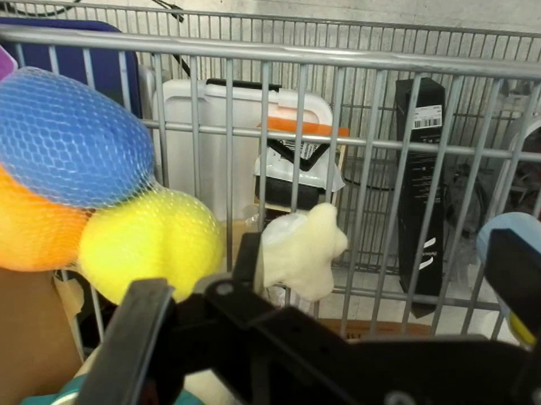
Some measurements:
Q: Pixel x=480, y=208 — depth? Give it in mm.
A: ~743 mm
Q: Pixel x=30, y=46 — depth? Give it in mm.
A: ~251 mm
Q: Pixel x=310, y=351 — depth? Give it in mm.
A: ~83 mm
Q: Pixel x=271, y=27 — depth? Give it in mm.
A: ~859 mm
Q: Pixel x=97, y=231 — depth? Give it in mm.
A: ~225 mm
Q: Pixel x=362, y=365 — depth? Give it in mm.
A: ~75 mm
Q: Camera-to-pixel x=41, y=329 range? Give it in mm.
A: ~310 mm
